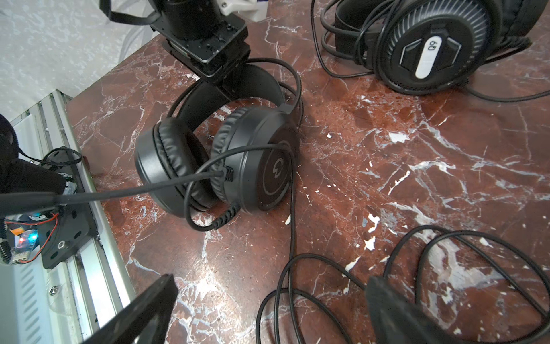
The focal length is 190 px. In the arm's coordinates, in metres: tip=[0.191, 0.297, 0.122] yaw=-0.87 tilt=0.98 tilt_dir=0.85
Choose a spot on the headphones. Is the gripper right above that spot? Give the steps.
Headphones: pixel (170, 154)
Spot straight below the gripper: (291, 284)
Gap right in the image ≈ -0.087 m
Gap up in the image ≈ 0.093 m
Image right, in the arm's axes = (cos(yaw), sin(yaw)) = (cos(-0.87), sin(-0.87)) = (0.645, -0.764)
Image up, in the arm's axes = (-sin(yaw), cos(yaw)) = (0.764, 0.645)
Move = gap right · image right + gap up · image up = -0.087 · (0.645, -0.764) + 0.093 · (0.764, 0.645) = (0.015, 0.126) m
Target = tip + move = (0.191, 0.297) + (0.015, 0.126) = (0.206, 0.423) m
Distance to move = √(0.015² + 0.126²) = 0.127 m
Lined up (within 0.02 m)? 0.127 ≥ 0.02, so no
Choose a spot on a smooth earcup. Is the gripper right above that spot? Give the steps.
Smooth earcup: pixel (226, 130)
Spot straight below the gripper: (291, 284)
Gap right in the image ≈ -0.038 m
Gap up in the image ≈ 0.109 m
Image right, in the arm's axes = (cos(yaw), sin(yaw)) = (cos(-0.87), sin(-0.87)) = (0.645, -0.764)
Image up, in the arm's axes = (-sin(yaw), cos(yaw)) = (0.764, 0.645)
Move = gap right · image right + gap up · image up = -0.038 · (0.645, -0.764) + 0.109 · (0.764, 0.645) = (0.059, 0.099) m
Target = tip + move = (0.191, 0.297) + (0.059, 0.099) = (0.250, 0.396) m
Distance to move = √(0.059² + 0.099²) = 0.115 m
Lined up (within 0.02 m)? 0.115 ≥ 0.02, so no
